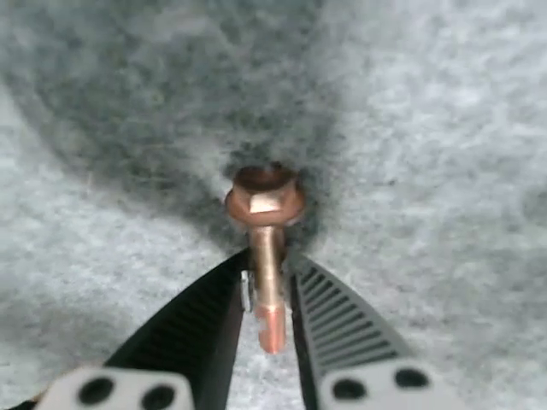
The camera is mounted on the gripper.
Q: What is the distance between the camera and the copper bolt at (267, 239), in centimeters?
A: About 10.8 cm from the camera.
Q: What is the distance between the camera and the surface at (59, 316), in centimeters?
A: About 15.4 cm from the camera.
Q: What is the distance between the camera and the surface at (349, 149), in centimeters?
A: About 10.2 cm from the camera.
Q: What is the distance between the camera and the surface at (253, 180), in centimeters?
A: About 10.3 cm from the camera.
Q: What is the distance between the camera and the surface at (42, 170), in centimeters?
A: About 11.8 cm from the camera.
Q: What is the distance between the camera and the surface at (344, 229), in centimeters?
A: About 11.7 cm from the camera.
